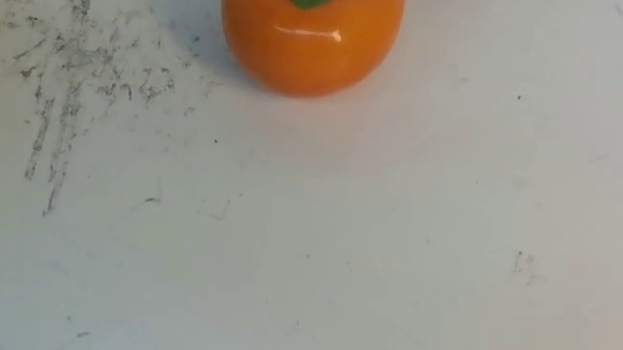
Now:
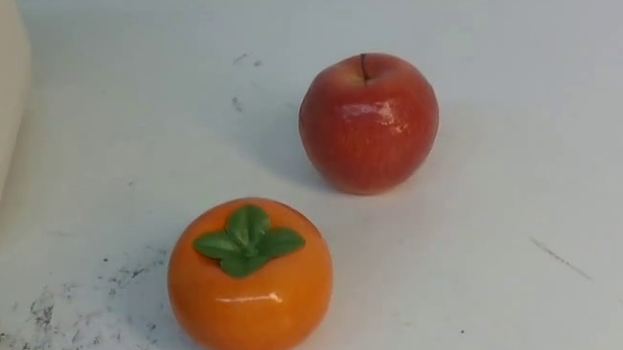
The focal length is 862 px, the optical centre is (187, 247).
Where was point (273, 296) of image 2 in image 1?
[336, 34]
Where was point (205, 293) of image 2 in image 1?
[263, 18]
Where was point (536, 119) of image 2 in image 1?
out of view
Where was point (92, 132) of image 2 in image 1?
out of view
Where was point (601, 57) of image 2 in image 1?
out of view
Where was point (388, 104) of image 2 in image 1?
out of view
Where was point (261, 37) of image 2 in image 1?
out of view
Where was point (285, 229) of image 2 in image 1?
out of view
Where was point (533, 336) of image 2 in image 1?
[591, 115]
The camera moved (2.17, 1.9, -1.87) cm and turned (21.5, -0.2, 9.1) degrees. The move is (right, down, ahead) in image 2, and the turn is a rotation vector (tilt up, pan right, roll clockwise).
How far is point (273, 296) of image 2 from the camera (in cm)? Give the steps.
Same point in image 1: (336, 34)
Lens distortion: small
Corrected for the turn = (336, 34) rotated by (-21.5, 0.2, -9.1) degrees = (326, 340)
Parallax in x = 326 - 273 = 53 px
Pixels from centre = 326 - 187 = 139 px
Depth = (focal length * move right - pixels from centre * move ahead) / parallax = (862 * 2.17 - 139 * (-1.87)) / 53 = (1870.54 - (-259.93)) / 53 = 2130.47 / 53 = 40.2 cm
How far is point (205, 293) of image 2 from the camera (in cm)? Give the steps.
Same point in image 1: (263, 18)
Lens distortion: small
Corrected for the turn = (263, 18) rotated by (-21.5, 0.2, -9.1) degrees = (253, 337)
Parallax in x = 253 - 205 = 48 px
Pixels from centre = 253 - 187 = 66 px
Depth = (focal length * move right - pixels from centre * move ahead) / parallax = (862 * 2.17 - 66 * (-1.87)) / 48 = (1870.54 - (-123.42)) / 48 = 1993.96 / 48 = 41.5 cm
